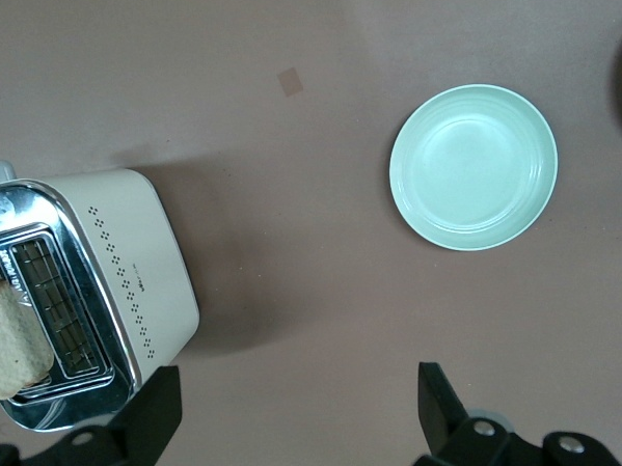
Q1. The toaster would end up on which side, left or right, if the picture were turned through 360°?
A. right
B. left
A1. B.

Q2. Which side edge of the frame is the toaster closest to: left or right?
A. right
B. left
A2. B.

Q3. Which side edge, left or right, would the mint-green plate at (472, 172) leave the frame through if it took the shortest horizontal path out?
A. left
B. right
A3. B.

